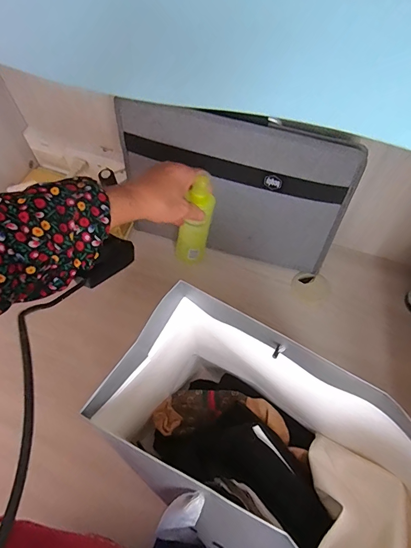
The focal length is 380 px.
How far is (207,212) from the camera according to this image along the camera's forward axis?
0.487m

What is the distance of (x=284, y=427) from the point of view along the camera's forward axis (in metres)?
0.438

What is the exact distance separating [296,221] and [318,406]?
24.2 cm

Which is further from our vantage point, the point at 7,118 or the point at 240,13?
the point at 7,118

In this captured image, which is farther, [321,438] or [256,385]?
[256,385]

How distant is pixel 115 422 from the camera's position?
0.367 meters

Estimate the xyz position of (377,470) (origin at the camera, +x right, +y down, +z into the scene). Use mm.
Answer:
(170, 195, 373)

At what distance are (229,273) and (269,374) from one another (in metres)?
0.209

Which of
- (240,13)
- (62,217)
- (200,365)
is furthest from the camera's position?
(200,365)

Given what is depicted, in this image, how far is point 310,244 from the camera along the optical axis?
55.3 centimetres

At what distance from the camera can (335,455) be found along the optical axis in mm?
402

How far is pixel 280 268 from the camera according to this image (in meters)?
0.631

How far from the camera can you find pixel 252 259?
0.641m

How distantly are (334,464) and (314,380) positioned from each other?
9.4cm

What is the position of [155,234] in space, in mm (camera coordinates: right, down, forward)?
(-87, -69, 658)

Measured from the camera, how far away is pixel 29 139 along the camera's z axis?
659 mm

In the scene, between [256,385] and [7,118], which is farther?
[7,118]

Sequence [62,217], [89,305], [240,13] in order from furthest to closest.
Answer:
[89,305]
[62,217]
[240,13]

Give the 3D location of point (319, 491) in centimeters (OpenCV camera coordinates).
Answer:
(11.6, 22.3, 38.6)

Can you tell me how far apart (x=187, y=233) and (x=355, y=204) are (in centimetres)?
24.5

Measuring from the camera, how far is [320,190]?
47.3 cm

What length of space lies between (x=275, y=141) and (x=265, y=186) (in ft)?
0.221

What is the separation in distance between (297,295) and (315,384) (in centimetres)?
17.6
